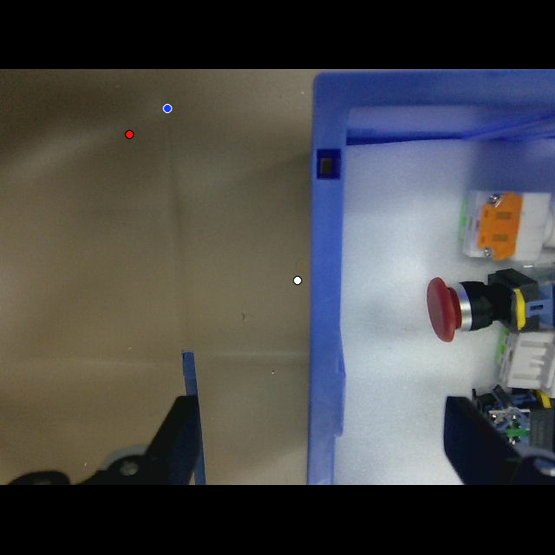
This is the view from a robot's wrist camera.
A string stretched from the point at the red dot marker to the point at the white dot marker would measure 15.5 centimetres.
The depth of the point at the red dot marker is 27.8 centimetres.
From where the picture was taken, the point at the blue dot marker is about 27.2 centimetres away.
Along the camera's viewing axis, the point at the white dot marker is 29.0 centimetres out.
